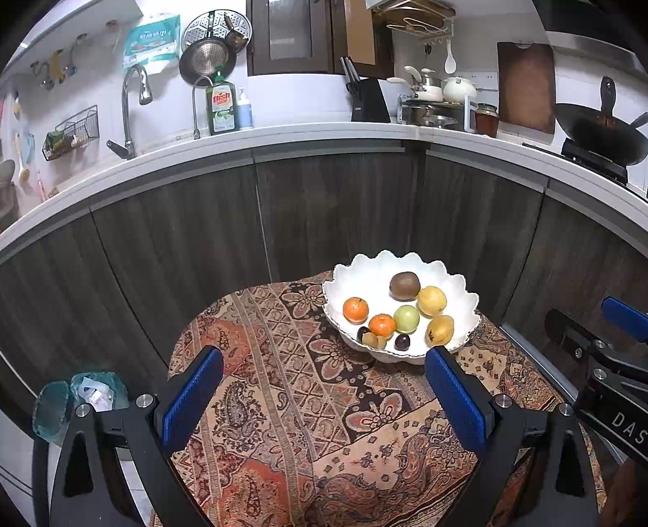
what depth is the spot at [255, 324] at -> 0.460m
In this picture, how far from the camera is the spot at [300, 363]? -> 0.384m
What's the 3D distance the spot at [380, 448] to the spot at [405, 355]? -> 0.132m
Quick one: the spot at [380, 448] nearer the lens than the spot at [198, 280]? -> yes
